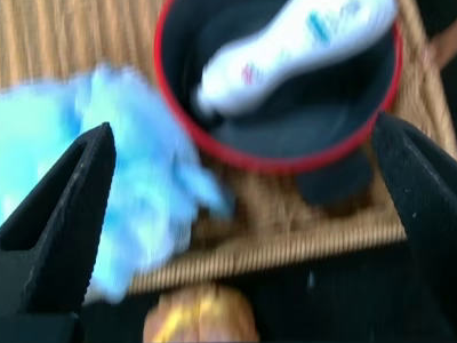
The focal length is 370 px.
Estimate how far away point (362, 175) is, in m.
0.21
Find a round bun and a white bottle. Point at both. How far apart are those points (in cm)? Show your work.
Round bun: pixel (201, 314), depth: about 23.6 cm
White bottle: pixel (336, 17), depth: about 19.5 cm
Offset across the image: about 19.1 cm
Depth offset = 23.6 - 19.5 = 4.1 cm
Distance = sqrt(offset across the image^2 + depth offset^2) = sqrt(19.1^2 + 4.1^2) = 19.5 cm
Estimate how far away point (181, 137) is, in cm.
21.7
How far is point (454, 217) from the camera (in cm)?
8.4
